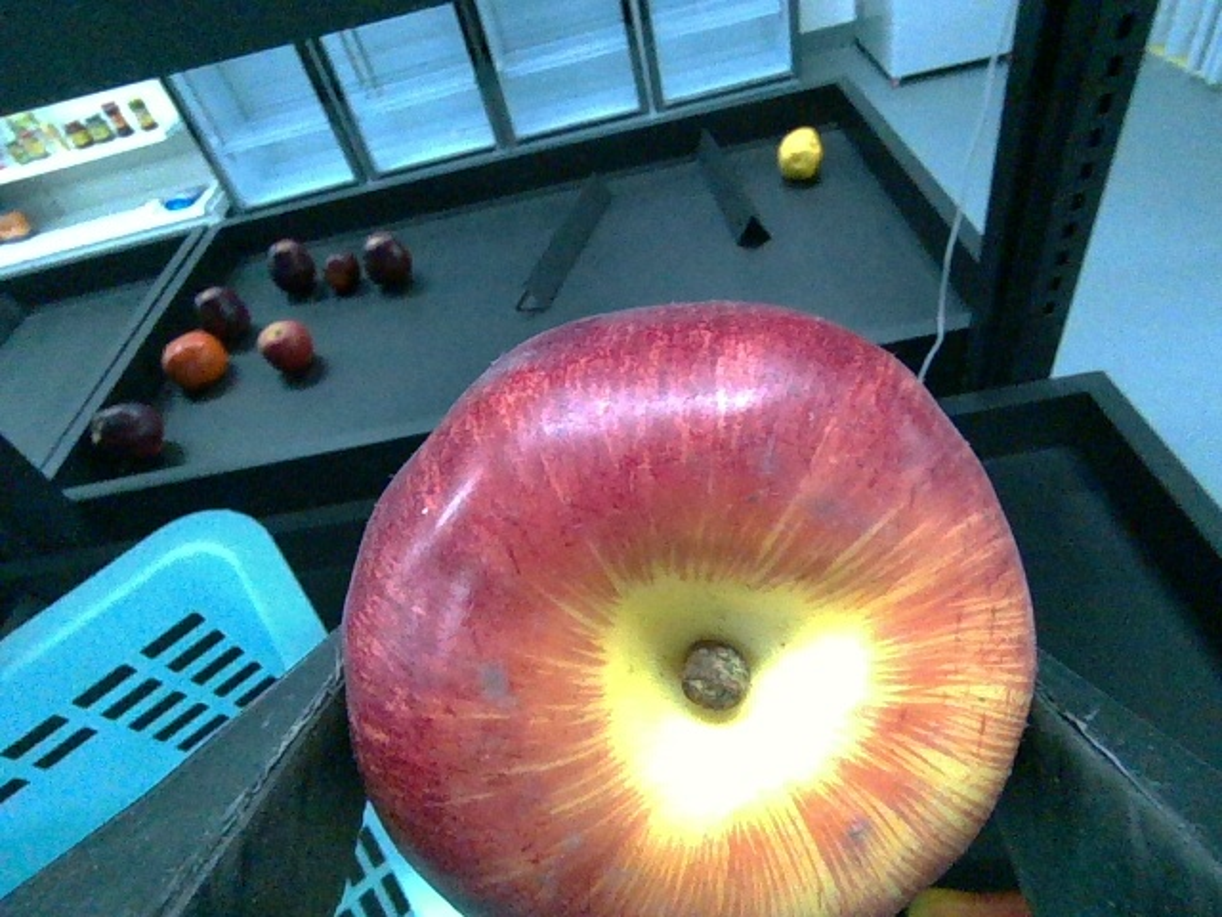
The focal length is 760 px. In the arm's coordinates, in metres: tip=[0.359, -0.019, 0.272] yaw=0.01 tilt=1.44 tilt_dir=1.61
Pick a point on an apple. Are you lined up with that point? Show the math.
Apple: at (697, 612)
Where the gripper would land, going straight down: (670, 638)
Gap right in the image ≈ 0.006 m
Gap up in the image ≈ -0.018 m (measured parallel to the ground, though from here the point appears above the landing spot)
Image right, in the arm's axes = (cos(yaw), sin(yaw)) = (cos(0.01), sin(0.01)) = (1.000, 0.010)
Image up, in the arm's axes = (-sin(yaw), cos(yaw)) = (-0.010, 1.000)
Move = gap right · image right + gap up · image up = 0.006 · (1.000, 0.010) + (-0.018) · (-0.010, 1.000) = (0.006, -0.018) m
Goal = tip + move = (0.359, -0.019) + (0.006, -0.018) = (0.365, -0.037) m
Length of the move = √(0.006² + (-0.018)²) = 0.019 m
Lined up (within 0.02 m)? 0.019 < 0.02, so yes
